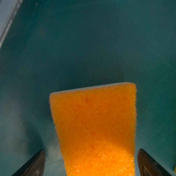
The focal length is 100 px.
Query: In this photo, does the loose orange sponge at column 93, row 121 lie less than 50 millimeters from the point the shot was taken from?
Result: No.
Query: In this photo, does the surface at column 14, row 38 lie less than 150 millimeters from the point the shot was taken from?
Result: Yes.
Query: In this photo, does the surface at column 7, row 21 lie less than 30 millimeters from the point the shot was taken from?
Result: No.
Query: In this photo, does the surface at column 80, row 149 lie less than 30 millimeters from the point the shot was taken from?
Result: No.
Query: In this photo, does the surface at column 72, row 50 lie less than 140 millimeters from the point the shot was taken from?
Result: Yes.
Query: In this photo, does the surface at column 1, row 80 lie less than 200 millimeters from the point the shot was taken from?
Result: Yes.
